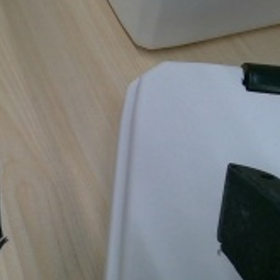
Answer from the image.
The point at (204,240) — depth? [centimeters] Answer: Approx. 14.8 cm
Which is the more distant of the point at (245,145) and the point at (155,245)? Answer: The point at (245,145)
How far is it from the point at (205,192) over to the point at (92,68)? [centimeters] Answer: Approx. 10.8 cm
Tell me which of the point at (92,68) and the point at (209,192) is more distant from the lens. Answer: The point at (92,68)
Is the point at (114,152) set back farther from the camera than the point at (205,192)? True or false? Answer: True
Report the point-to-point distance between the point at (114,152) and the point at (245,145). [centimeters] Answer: Approx. 6.3 cm
